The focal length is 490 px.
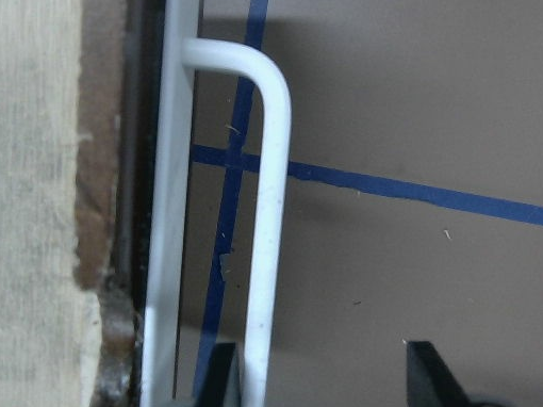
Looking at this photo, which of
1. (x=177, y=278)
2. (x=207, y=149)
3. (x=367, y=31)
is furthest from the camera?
(x=207, y=149)

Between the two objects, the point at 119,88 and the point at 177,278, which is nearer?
the point at 119,88

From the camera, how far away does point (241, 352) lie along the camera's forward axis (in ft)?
0.966

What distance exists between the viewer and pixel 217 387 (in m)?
0.122

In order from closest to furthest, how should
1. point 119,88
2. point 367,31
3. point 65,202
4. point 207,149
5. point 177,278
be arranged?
point 119,88
point 177,278
point 65,202
point 367,31
point 207,149

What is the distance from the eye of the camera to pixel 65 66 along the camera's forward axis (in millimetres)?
173

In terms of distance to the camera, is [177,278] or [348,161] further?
[348,161]

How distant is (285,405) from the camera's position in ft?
0.963

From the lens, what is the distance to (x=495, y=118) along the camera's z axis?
0.833 ft

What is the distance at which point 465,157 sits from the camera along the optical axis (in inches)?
10.19

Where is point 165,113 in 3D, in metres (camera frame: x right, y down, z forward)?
(-0.027, -0.023, 0.128)

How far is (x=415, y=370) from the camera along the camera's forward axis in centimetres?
13.2

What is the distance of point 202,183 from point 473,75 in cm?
15.9

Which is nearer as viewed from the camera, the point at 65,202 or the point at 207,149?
the point at 65,202

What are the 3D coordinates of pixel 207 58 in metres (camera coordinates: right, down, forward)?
(-0.018, -0.040, 0.134)

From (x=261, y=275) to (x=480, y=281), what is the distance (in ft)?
0.567

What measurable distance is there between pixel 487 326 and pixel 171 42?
0.759ft

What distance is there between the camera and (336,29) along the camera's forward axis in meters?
0.261

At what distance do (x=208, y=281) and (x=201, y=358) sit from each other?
48 mm

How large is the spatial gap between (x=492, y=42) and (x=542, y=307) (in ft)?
0.474

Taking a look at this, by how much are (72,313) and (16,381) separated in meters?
0.036

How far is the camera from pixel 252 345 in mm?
142

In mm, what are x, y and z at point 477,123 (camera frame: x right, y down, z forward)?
(109, -43, 255)
